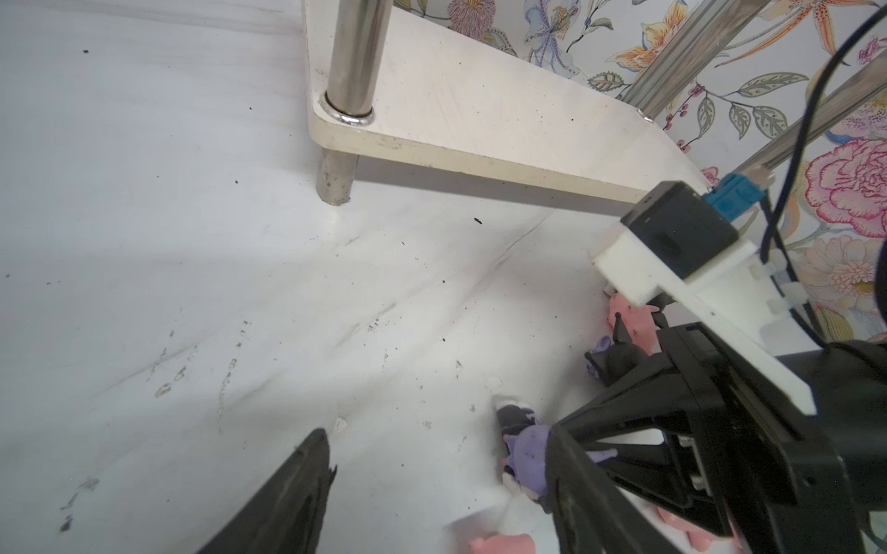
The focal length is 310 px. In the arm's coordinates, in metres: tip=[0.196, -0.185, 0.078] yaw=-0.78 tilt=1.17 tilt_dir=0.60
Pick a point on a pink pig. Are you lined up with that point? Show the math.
Pink pig: pixel (633, 318)
Going straight down, the gripper lands at: (376, 478)
Offset right in the image ≈ 0.194 m
Offset up in the image ≈ 0.106 m
Image right, in the arm's axes = (cos(yaw), sin(yaw)) = (cos(-0.78), sin(-0.78)) = (0.711, -0.703)
Image up, in the arm's axes = (-sin(yaw), cos(yaw)) = (0.703, 0.711)
Move = offset right * image right + offset up * image up = 0.194 * (0.711, -0.703) + 0.106 * (0.703, 0.711) = (0.212, -0.061) m
Target = tip + move = (0.196, -0.185) + (0.212, -0.061) = (0.408, -0.246) m
Length of the move = sqrt(0.212^2 + (-0.061)^2) = 0.221 m
Lined up (within 0.02 m)? 0.221 >= 0.02, so no
